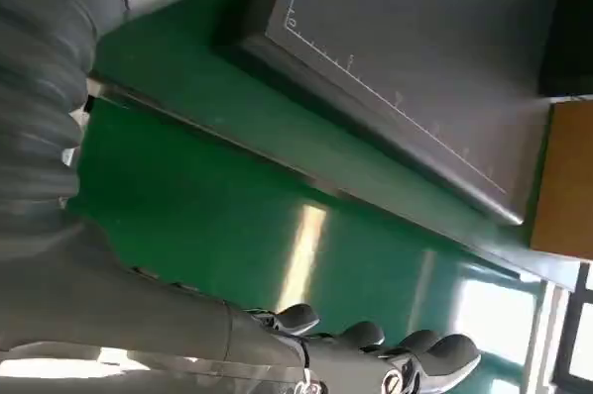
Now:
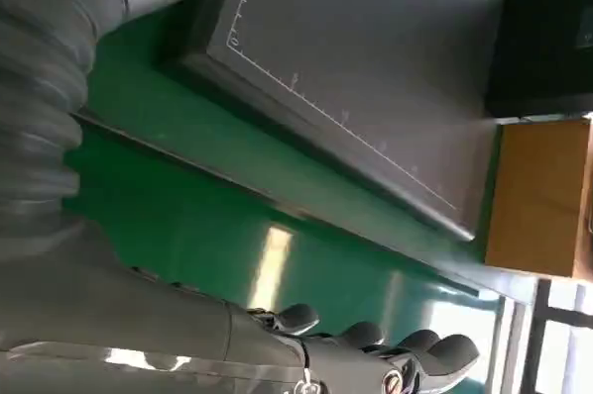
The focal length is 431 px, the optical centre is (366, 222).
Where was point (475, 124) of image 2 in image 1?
[528, 103]
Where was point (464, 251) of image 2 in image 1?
[510, 235]
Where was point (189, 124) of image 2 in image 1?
[245, 107]
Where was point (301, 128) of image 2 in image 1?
[355, 111]
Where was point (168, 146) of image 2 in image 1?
[224, 130]
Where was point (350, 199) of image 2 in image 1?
[399, 182]
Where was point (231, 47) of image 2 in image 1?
[289, 28]
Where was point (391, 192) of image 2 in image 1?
[441, 175]
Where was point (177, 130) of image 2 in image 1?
[234, 114]
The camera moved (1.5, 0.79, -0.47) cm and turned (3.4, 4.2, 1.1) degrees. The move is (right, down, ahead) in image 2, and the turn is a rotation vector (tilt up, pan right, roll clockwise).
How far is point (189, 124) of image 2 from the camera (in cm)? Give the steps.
In image 1: (245, 107)
Lens distortion: small
Corrected for the turn = (245, 107) rotated by (-3.4, -4.2, -1.1) degrees = (210, 134)
Parallax in x = 210 - 189 = 21 px
Pixels from centre = 210 - 366 = -156 px
Depth = (focal length · move right - pixels from centre · move ahead) / parallax = (431 · 1.5 - (-156) · (-0.47)) / 21 = (646.5 - 73.32) / 21 = 573.18 / 21 = 27.3 cm
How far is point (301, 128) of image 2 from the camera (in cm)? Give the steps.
In image 1: (355, 111)
Lens distortion: small
Corrected for the turn = (355, 111) rotated by (-3.4, -4.2, -1.1) degrees = (322, 138)
Parallax in x = 322 - 301 = 21 px
Pixels from centre = 322 - 366 = -44 px
Depth = (focal length · move right - pixels from centre · move ahead) / parallax = (431 · 1.5 - (-44) · (-0.47)) / 21 = (646.5 - 20.68) / 21 = 625.82 / 21 = 29.8 cm
